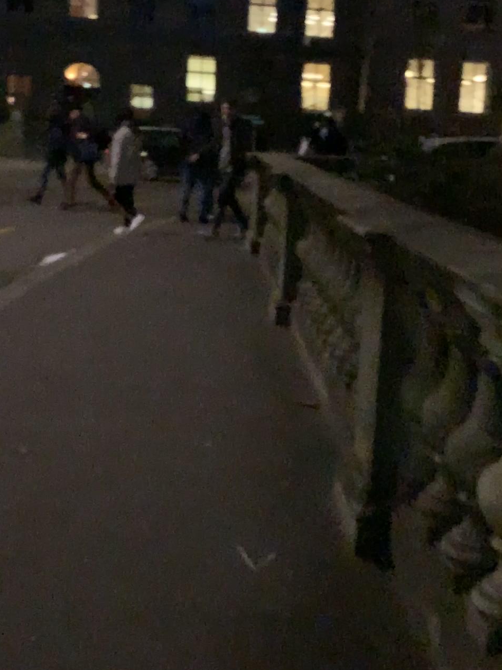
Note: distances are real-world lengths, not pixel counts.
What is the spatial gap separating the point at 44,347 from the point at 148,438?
1.50 meters

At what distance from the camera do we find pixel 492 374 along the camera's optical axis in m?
2.12

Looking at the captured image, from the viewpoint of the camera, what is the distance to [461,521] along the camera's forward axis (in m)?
2.40

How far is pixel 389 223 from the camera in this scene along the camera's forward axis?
2662 millimetres

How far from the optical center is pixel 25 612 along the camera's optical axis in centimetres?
240

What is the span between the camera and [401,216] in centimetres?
280

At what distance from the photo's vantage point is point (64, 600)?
245cm

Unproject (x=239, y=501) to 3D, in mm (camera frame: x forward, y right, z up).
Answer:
(3109, -41, -594)

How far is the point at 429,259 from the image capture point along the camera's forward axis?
2208 mm

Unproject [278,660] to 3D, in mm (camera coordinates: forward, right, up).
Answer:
(2224, 72, -820)

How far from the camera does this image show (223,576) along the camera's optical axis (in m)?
2.60

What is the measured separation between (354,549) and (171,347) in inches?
95.9

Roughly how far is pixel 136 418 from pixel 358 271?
3.94ft

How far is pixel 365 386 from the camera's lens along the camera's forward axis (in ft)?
10.6

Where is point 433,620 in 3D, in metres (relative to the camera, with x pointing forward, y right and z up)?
(2.28, 0.48, -0.75)
